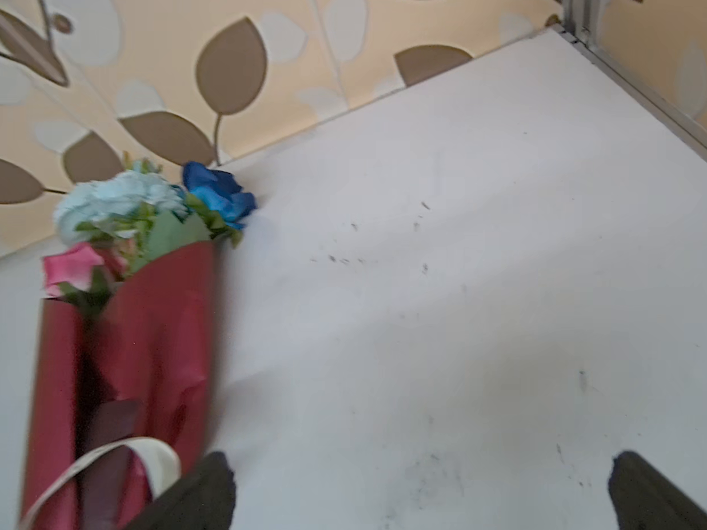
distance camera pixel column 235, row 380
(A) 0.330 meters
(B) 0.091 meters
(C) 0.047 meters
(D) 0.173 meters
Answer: A
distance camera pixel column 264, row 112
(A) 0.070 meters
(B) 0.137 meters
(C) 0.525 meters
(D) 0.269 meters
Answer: C
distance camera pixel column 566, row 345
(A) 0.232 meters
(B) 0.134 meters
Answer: A
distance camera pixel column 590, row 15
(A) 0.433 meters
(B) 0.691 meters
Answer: A
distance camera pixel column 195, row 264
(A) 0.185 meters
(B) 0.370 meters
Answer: B
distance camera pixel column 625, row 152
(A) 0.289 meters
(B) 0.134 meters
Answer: A
